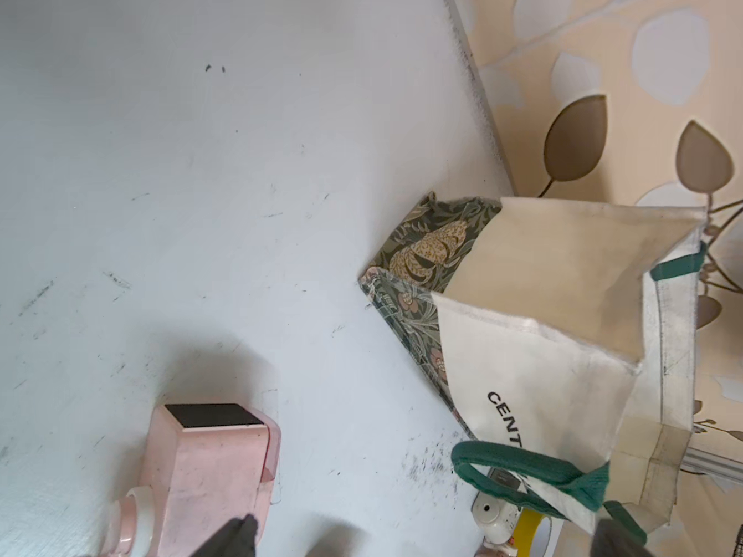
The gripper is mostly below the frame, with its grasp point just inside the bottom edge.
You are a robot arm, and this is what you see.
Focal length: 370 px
How far is it from the fingertips to the bag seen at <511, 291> (centimetres)?
Answer: 18.6 cm.
sideways move needed to align with the pink sharpener seen at <209, 469> (centimetres)?
Answer: Left: 11.9 cm.
